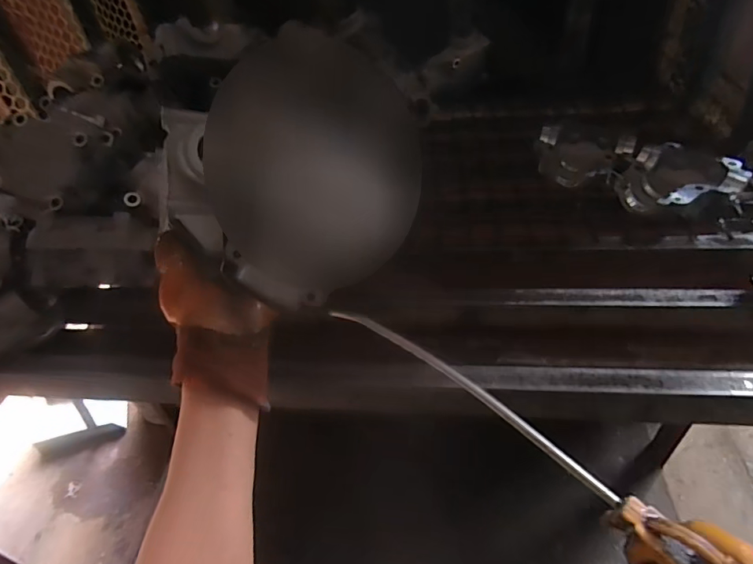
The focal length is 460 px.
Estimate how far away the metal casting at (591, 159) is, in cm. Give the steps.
Opposite edges: (534, 145), (631, 161)
Actual span: about 14.9 cm
Span in pixels = sqrt((631 - 534)^2 + (161 - 145)^2) = 98 px
Depth = focal length * actual span / span in pixels = 460 * 14.9 / 98 = 69.9 cm
